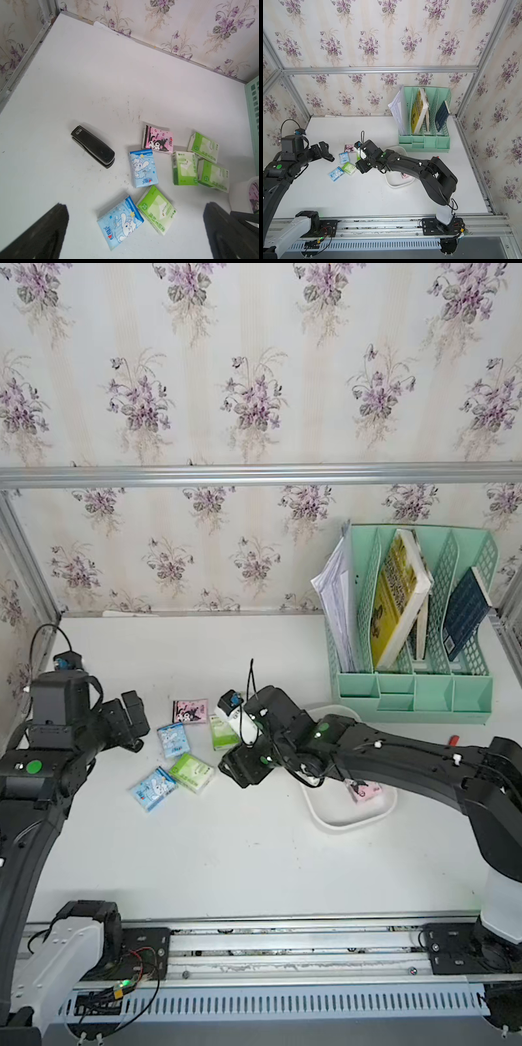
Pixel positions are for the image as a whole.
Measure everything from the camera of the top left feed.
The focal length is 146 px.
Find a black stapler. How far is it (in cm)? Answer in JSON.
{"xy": [93, 147], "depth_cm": 29.4}
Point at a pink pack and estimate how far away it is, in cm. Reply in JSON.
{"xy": [157, 139], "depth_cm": 34.9}
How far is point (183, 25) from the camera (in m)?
0.47
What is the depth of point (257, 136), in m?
0.45
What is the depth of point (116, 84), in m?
0.41
